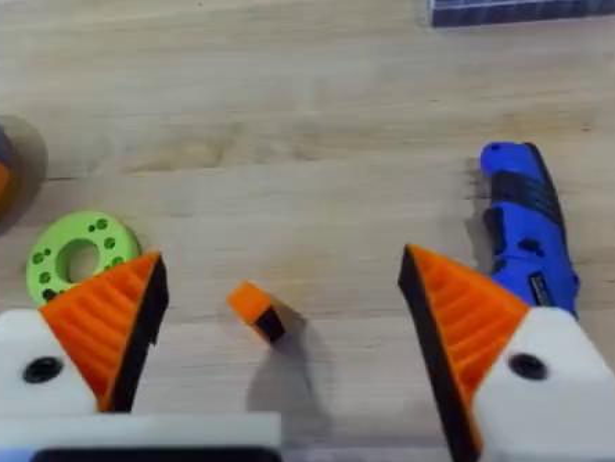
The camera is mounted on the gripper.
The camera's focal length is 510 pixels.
[INFO] less depth (the spot at pixel (243, 165) vs the spot at pixel (137, 21)): The spot at pixel (243, 165).
[INFO] camera range to the spot at pixel (302, 441): 360 millimetres.
[INFO] more remote of the spot at pixel (47, 383) and the spot at pixel (589, 167): The spot at pixel (589, 167).
[INFO] viewer distance to the spot at pixel (234, 344): 387 millimetres.
[INFO] distance from camera to the spot at pixel (399, 95): 459 millimetres.
[INFO] direct distance the spot at pixel (243, 165)–the spot at pixel (137, 21): 214 millimetres.
